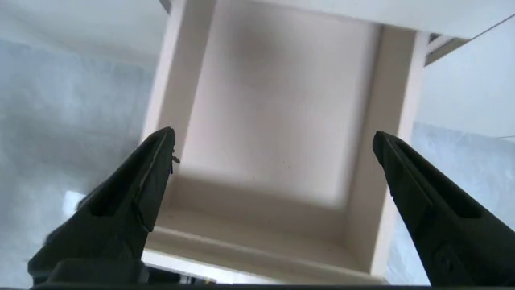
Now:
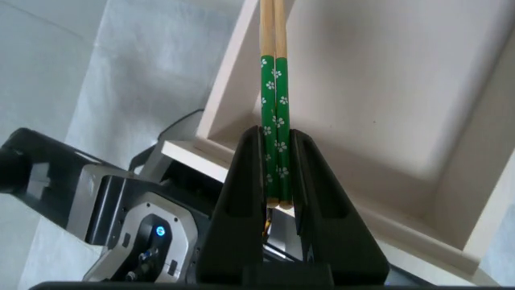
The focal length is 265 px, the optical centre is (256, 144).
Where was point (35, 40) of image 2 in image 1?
out of view
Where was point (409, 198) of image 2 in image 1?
[328, 227]
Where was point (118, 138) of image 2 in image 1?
[21, 210]
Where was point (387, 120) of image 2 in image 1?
[299, 164]
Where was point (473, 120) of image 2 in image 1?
[361, 157]
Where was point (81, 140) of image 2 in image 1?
out of view
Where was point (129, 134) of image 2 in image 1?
[36, 202]
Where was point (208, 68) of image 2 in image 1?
[123, 119]
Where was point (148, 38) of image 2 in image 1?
[46, 93]
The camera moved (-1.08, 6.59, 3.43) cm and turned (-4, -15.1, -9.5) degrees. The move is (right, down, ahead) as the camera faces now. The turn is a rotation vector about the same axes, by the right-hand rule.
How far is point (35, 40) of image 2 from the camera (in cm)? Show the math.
In image 1: out of view, so can't triangulate
Depth by eye ≈ 90.5 cm
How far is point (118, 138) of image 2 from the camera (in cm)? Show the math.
In image 1: (21, 210)
Lens distortion: small
Without the rotation = (21, 210) rotated by (4, 15.1, 9.5) degrees = (121, 154)
Disparity in y = 154 - 138 = 16 px
Pixels from centre = 154 - 144 = 10 px
Depth = (focal length · move down - pixels from centre · move ahead) / disparity = (265 · 6.59 - 10 · 3.43) / 16 = (1746.35 - 34.3) / 16 = 1712.05 / 16 = 107.0 cm
